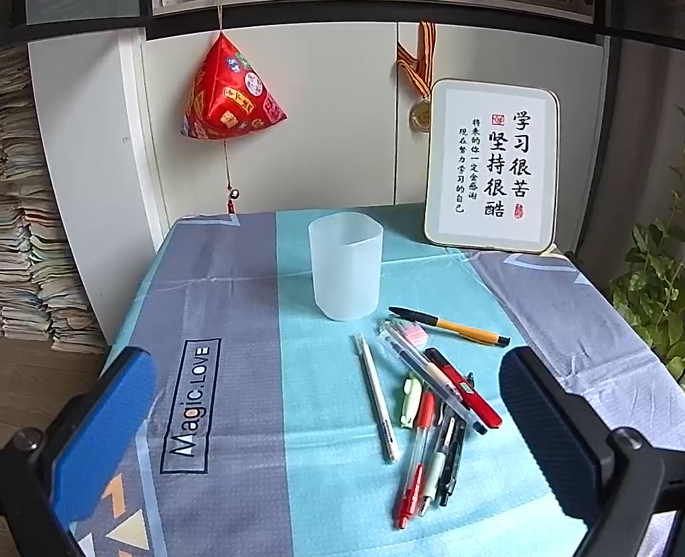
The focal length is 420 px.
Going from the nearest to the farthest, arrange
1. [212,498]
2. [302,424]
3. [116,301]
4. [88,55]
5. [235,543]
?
[235,543], [212,498], [302,424], [88,55], [116,301]

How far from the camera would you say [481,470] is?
0.289 metres

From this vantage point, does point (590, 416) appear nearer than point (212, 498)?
Yes

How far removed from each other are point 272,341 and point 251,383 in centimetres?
6.0

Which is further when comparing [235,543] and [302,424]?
[302,424]

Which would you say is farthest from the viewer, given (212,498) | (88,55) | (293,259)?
(88,55)

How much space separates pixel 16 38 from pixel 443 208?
2.022ft

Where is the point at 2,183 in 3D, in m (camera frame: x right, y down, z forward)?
(-0.909, -0.222, 0.807)

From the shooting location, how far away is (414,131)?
825 millimetres

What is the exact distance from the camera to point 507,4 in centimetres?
69.1

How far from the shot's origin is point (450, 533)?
24.6 centimetres

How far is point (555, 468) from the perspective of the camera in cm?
7.8

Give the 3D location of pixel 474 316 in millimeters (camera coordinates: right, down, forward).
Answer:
(147, 44, 448)

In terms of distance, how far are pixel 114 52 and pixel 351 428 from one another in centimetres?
75.6

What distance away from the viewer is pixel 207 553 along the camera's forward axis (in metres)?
0.230

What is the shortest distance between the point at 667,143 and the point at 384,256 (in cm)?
72.2

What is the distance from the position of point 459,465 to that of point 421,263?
295 mm

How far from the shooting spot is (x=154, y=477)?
277 mm

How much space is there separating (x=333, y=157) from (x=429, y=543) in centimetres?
74.9

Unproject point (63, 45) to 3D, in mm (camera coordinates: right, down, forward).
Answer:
(-556, -443, 583)

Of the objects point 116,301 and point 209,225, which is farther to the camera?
point 116,301

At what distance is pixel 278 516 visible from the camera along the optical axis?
26.2 centimetres

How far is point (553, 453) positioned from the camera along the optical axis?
8.0 centimetres
